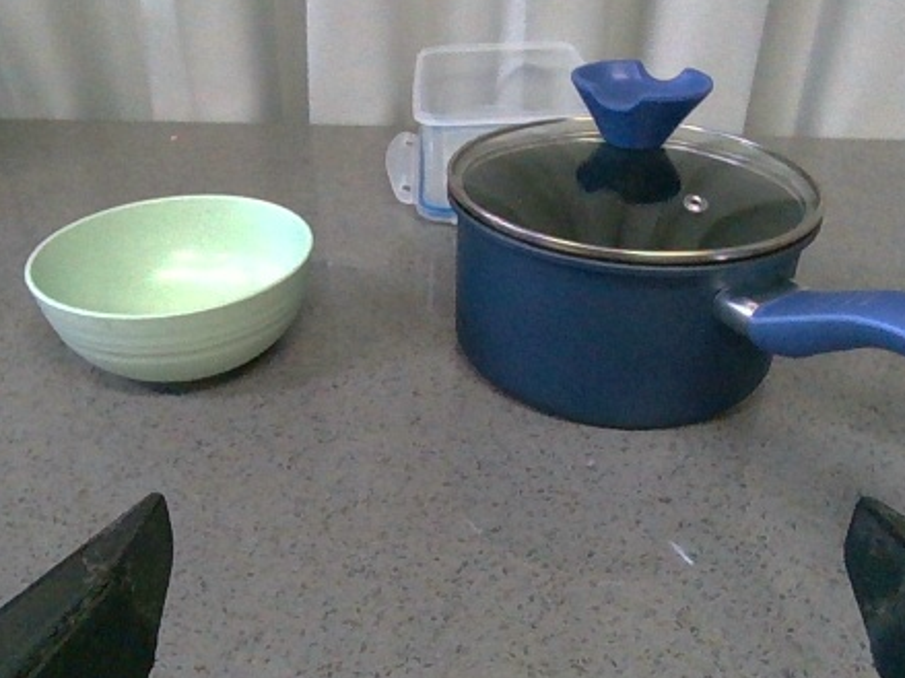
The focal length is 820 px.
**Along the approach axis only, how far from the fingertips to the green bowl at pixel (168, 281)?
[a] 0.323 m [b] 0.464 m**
[a] 0.323 m

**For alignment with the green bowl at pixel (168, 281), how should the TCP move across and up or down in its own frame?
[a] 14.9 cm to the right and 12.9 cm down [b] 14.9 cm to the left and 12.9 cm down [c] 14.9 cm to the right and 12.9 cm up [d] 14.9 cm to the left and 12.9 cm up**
[b] 14.9 cm to the left and 12.9 cm down

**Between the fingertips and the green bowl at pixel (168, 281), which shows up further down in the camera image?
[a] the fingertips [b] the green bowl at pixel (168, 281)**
[a] the fingertips

